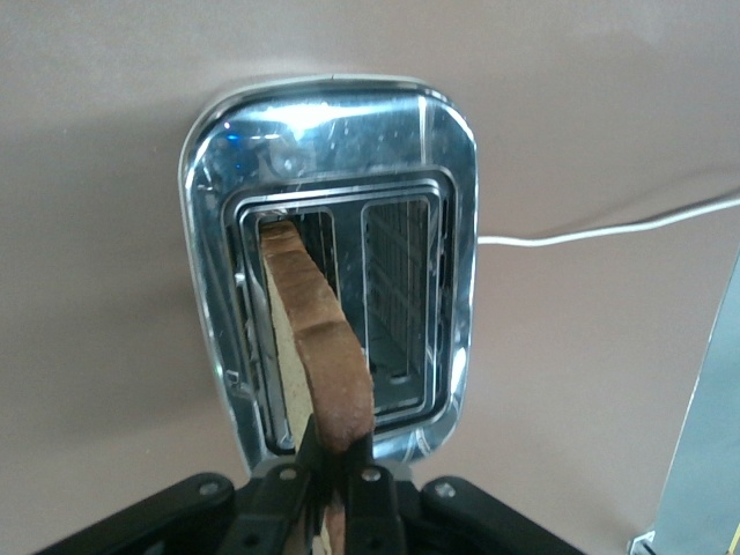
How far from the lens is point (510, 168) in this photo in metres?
0.46

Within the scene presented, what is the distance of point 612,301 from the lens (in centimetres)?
58.0

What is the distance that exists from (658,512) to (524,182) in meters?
0.78

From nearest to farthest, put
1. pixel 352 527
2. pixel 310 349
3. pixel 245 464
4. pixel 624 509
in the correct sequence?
1. pixel 352 527
2. pixel 310 349
3. pixel 245 464
4. pixel 624 509

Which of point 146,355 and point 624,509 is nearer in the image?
point 146,355

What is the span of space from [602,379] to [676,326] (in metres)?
0.14

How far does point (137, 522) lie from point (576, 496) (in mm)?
811

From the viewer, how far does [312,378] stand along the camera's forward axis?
13.6 cm

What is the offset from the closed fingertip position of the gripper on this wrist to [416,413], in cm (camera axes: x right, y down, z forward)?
(4.0, 2.9, 13.3)

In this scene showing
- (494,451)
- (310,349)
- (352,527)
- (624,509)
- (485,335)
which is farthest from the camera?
(624,509)

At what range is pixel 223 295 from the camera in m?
0.22

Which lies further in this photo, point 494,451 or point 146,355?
point 494,451

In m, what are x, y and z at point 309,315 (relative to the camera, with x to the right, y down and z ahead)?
(-0.022, 0.013, 0.157)

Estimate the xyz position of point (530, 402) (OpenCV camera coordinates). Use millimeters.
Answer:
(214, 168, 607)

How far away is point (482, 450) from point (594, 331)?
0.726ft

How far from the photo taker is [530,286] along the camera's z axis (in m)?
0.53

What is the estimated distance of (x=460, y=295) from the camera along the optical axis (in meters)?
0.27

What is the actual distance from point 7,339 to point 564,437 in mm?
685

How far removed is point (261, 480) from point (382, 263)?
0.759ft

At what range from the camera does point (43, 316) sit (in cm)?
36.8

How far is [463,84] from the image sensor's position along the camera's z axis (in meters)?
0.41

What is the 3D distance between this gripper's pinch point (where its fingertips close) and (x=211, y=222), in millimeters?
115

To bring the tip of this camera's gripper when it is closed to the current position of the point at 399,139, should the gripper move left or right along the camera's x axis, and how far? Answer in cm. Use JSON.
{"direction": "right", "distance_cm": 2.3}

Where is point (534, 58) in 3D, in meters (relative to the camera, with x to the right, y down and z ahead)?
(0.153, -0.209, 0.419)

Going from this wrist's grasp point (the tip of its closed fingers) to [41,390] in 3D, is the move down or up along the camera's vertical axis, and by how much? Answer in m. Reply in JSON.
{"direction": "down", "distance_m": 0.038}

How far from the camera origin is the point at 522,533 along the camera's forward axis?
3.69 inches

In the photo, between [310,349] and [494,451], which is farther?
[494,451]
